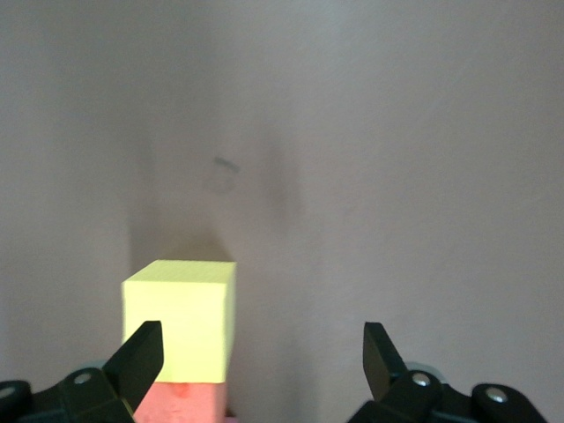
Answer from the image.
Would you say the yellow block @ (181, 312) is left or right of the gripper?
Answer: That's left.
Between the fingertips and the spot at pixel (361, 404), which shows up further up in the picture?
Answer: In the picture, the fingertips appear further up.
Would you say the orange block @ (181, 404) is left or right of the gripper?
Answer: That's left.
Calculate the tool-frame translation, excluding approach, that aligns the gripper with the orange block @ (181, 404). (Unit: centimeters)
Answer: Move the gripper 5.0 centimeters left and 5.1 centimeters down.
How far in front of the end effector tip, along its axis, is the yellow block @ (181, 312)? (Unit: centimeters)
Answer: 2.9 centimeters more.
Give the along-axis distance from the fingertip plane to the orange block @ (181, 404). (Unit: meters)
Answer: 0.029 meters forward.
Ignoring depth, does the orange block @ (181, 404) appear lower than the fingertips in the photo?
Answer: Yes.
